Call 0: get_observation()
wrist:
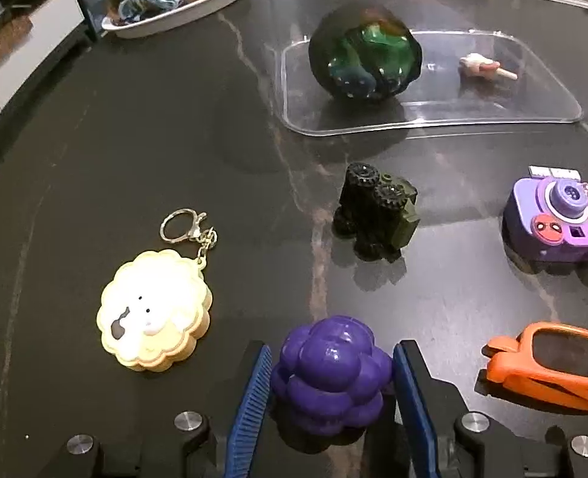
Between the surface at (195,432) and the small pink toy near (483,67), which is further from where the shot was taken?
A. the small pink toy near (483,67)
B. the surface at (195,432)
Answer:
A.
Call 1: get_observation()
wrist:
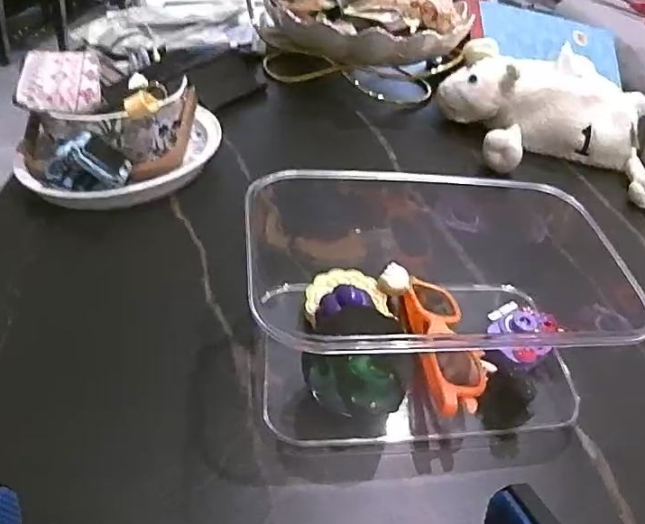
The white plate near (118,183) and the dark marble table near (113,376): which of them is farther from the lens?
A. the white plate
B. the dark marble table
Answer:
A.
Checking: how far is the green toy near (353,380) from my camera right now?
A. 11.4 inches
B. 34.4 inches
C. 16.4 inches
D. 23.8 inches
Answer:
A.
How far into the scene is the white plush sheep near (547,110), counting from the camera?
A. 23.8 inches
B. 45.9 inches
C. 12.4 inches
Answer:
A.
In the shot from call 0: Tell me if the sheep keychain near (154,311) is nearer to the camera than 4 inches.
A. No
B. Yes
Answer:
A.
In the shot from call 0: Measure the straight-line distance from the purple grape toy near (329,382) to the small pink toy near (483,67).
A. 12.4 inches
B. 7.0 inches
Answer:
B.
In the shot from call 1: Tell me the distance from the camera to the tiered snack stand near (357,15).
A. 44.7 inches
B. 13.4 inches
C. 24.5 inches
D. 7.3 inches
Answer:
C.
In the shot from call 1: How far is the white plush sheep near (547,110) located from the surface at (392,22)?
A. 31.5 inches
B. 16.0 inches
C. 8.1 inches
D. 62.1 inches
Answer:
C.
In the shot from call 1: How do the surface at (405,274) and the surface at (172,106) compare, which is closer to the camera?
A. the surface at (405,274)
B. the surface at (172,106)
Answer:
A.
